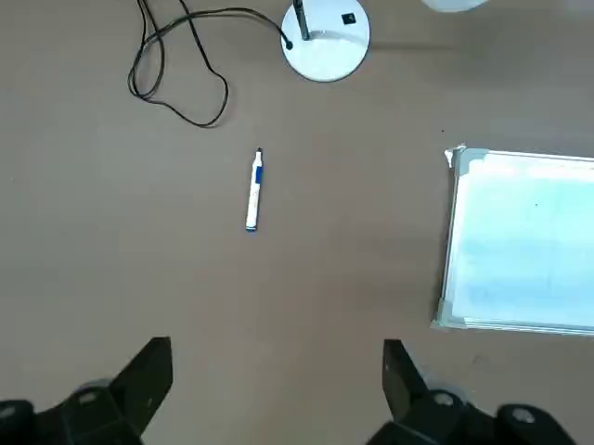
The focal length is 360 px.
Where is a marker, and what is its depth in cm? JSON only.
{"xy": [253, 191], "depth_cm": 58.7}
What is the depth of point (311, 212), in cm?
59.5
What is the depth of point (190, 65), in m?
0.575
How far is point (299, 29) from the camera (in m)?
0.559
